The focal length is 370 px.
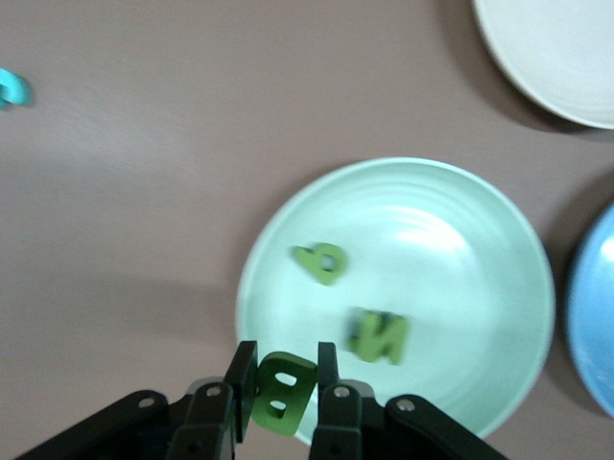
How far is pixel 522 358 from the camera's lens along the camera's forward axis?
24.5 centimetres

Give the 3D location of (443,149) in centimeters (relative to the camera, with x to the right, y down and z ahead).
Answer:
(9.0, -5.7, 25.0)

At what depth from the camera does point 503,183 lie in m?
0.255

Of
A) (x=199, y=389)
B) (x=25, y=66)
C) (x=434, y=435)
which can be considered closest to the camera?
(x=434, y=435)

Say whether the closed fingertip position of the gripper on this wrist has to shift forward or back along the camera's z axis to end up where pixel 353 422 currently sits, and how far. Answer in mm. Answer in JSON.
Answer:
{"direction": "back", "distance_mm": 63}

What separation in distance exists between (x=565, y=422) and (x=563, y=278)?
0.361 feet

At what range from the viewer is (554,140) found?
0.833 ft

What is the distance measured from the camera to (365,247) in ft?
0.816

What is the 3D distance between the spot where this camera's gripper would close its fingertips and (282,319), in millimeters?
82

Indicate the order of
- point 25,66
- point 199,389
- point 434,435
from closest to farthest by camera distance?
point 434,435, point 199,389, point 25,66

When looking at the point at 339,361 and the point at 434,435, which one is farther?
the point at 339,361

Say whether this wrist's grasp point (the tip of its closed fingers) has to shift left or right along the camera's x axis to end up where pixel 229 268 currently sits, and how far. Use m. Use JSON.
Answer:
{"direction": "left", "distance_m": 0.043}

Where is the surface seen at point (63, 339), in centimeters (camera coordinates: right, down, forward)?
(-16.5, 7.1, 24.7)

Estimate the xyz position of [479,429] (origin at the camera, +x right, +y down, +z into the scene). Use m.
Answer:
(0.112, 0.129, 0.243)

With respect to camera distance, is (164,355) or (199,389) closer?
(199,389)

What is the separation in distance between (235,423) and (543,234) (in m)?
0.243

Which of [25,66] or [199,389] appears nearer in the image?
[199,389]

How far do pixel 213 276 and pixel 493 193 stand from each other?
0.186m

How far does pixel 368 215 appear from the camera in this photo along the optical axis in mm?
244

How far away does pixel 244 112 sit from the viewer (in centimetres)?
24.0

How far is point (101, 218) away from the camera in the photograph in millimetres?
241

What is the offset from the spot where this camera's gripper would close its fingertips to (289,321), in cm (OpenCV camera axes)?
(-0.3, -0.4, 8.3)

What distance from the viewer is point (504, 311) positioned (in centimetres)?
25.1

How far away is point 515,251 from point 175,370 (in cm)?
24.1

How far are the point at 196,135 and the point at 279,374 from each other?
0.163 m

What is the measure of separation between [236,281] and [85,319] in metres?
0.104

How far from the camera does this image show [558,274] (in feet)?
0.865
